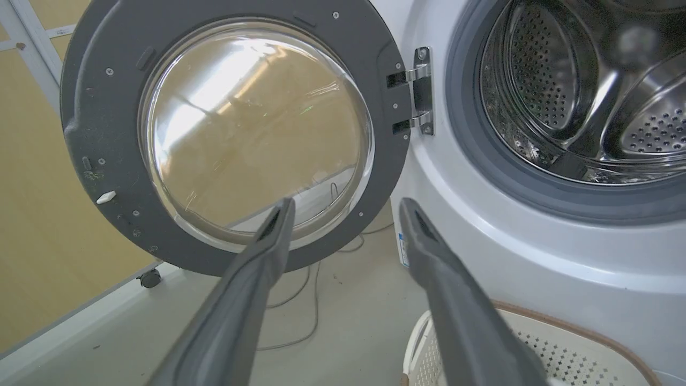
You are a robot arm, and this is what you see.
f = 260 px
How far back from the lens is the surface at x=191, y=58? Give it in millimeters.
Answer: ~294 mm
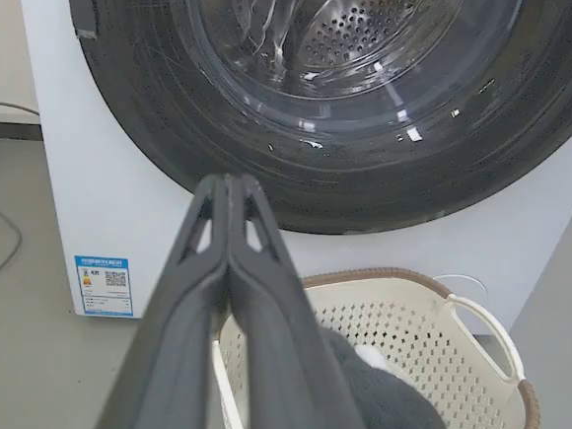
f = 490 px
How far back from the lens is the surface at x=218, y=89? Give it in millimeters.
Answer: ~488 mm
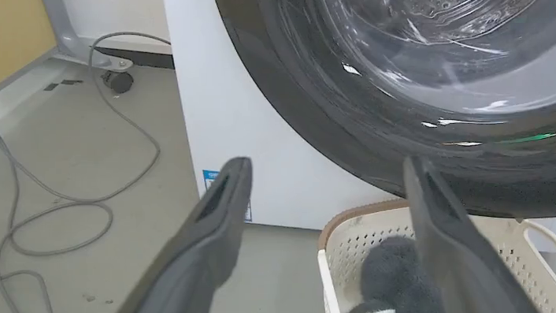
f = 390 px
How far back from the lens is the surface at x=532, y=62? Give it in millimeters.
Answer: ~397 mm
